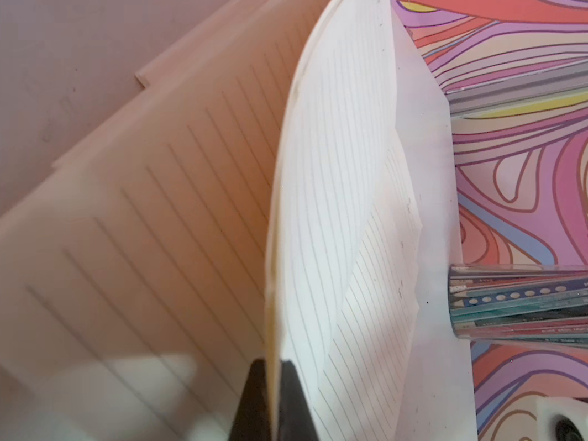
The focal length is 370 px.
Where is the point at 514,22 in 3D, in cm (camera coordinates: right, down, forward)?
(27.9, -23.9, 46.8)

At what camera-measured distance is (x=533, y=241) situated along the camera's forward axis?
0.583 meters

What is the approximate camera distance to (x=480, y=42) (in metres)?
0.507

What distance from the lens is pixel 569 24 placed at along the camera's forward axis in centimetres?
47.3

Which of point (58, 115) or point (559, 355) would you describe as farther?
point (559, 355)

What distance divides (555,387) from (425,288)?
310 mm

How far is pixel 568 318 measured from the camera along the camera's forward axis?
1.344 feet

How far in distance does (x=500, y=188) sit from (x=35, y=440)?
65.8 centimetres

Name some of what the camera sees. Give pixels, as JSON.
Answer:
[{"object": "lined page", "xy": [343, 132]}]

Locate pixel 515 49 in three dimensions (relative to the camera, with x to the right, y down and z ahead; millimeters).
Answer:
(311, -230, 524)

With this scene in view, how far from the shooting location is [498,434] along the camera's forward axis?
0.584m

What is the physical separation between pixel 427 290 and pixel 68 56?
1.218 feet

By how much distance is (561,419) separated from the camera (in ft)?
0.721

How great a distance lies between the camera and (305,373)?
159 millimetres

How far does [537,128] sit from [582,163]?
0.076 m

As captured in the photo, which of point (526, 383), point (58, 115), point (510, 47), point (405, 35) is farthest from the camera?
point (526, 383)

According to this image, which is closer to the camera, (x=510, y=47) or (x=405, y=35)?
(x=405, y=35)

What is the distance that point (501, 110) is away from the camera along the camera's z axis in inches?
24.62
